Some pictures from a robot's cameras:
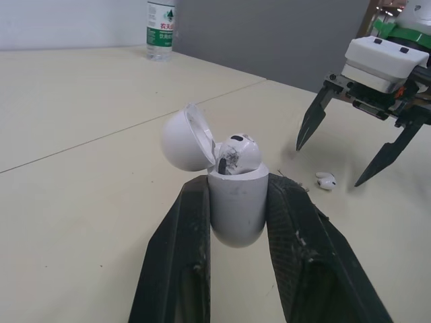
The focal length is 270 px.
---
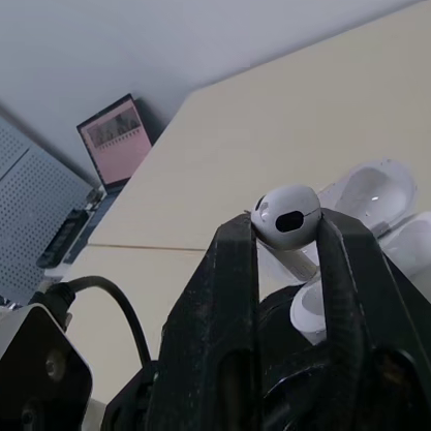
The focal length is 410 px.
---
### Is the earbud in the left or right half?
Right

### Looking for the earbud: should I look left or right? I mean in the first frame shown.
Right

